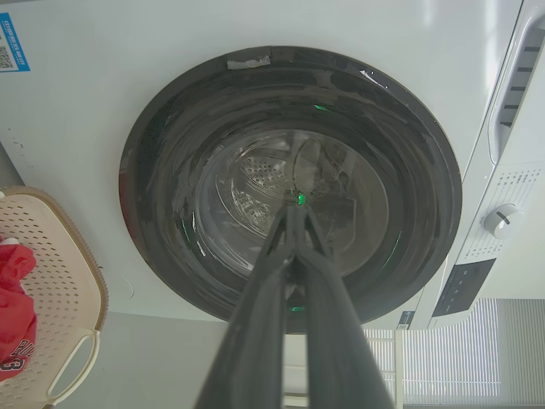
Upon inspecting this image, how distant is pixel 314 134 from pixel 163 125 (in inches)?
7.74

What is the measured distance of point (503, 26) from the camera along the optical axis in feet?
0.862

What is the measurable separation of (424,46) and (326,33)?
113 millimetres

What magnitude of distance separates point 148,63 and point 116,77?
52mm

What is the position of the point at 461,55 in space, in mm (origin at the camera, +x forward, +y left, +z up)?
(287, -215, 170)

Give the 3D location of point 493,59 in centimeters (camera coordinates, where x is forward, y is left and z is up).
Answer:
(28.3, -25.3, 16.7)

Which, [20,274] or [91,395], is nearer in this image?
[20,274]

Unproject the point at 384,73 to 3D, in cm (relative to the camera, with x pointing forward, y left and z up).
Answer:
(30.4, -12.9, 15.2)

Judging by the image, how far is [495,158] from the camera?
358 millimetres

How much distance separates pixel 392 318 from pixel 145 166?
602 mm

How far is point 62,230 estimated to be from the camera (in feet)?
1.509

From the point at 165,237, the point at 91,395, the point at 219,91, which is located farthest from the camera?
the point at 91,395

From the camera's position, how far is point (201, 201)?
1.520 feet

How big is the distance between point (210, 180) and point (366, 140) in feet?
0.796

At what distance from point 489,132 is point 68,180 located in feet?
2.107

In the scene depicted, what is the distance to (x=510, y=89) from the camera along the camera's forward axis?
300 mm

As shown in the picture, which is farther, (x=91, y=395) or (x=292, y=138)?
(x=91, y=395)

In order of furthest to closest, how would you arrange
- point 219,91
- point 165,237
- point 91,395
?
point 91,395 → point 165,237 → point 219,91

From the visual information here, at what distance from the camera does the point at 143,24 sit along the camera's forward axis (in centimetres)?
32.7

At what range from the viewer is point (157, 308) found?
26.07 inches

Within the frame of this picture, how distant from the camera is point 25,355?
462 mm

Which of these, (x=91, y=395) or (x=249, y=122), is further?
(x=91, y=395)

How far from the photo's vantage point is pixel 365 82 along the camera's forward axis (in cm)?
29.9
